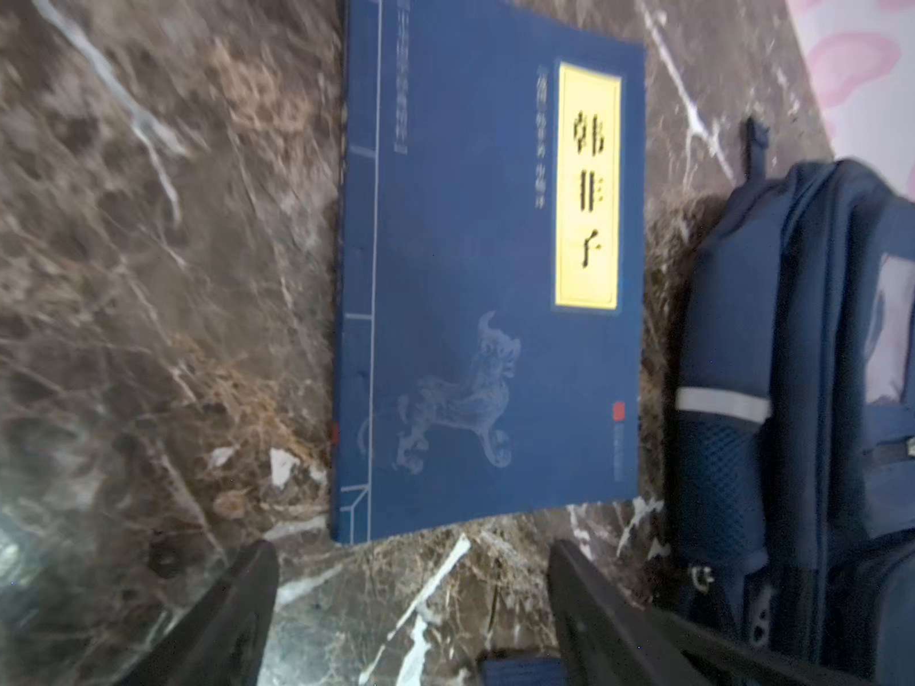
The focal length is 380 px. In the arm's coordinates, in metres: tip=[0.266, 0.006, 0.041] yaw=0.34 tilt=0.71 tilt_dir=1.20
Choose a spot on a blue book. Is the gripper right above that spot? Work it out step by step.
Blue book: pixel (467, 298)
Spot straight below the gripper: (360, 522)
Gap right in the image: about 0.041 m
Gap up in the image: about 0.067 m
Image right, in the arm's axes = (cos(yaw), sin(yaw)) = (cos(0.34), sin(0.34)) = (0.943, 0.333)
Image up, in the arm's axes = (-sin(yaw), cos(yaw)) = (-0.333, 0.943)
Move = gap right * image right + gap up * image up = 0.041 * (0.943, 0.333) + 0.067 * (-0.333, 0.943) = (0.016, 0.077) m
Target = tip + move = (0.266, 0.006) + (0.016, 0.077) = (0.282, 0.083) m
Distance to move = sqrt(0.016^2 + 0.077^2) = 0.079 m
Lined up (within 0.02 m)? 0.079 >= 0.02, so no
